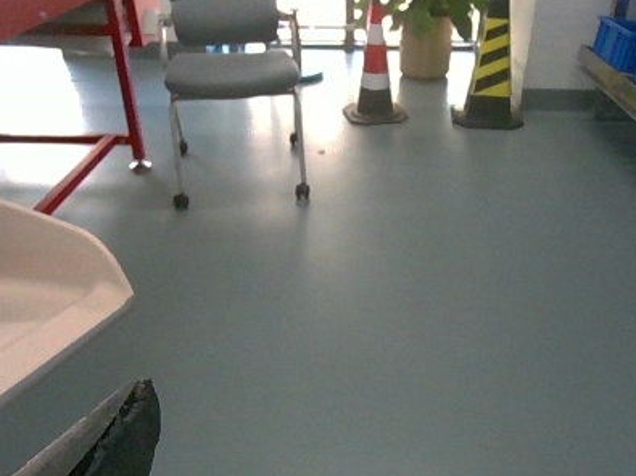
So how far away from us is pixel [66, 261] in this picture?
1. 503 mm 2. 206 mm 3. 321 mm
3
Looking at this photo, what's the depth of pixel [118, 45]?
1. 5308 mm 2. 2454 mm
2
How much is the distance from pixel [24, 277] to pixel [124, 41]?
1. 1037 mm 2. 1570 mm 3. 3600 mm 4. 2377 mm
4
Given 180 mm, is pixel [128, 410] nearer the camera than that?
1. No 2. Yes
2
